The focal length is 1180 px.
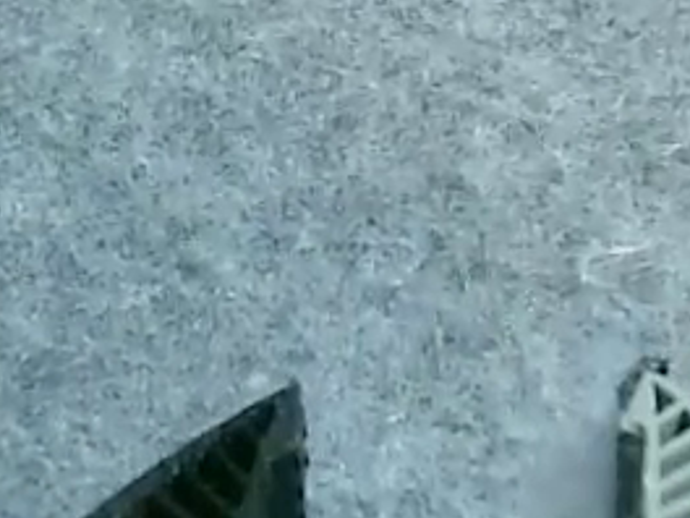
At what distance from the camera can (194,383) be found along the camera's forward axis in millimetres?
169

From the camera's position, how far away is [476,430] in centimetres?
16.3

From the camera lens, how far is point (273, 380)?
0.168m

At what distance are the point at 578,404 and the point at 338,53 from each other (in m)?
0.065

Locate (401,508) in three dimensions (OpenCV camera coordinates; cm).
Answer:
(0.8, 3.4, 16.0)

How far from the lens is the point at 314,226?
17.5 cm

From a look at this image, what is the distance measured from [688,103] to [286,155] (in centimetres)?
6.1

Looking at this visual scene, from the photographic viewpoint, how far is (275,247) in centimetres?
17.4

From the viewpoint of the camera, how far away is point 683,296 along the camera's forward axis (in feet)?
0.544

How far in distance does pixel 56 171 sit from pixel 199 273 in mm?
29

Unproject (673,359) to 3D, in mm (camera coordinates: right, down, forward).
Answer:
(46, 14, 163)

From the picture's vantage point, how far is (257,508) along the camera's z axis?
0.121m

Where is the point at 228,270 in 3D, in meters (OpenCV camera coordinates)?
(-0.017, 0.002, 0.174)

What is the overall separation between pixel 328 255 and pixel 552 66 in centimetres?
4.5

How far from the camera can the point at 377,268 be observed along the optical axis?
172mm

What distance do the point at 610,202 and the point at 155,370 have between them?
7.0cm

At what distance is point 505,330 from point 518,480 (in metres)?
0.021

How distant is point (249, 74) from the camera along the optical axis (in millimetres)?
184
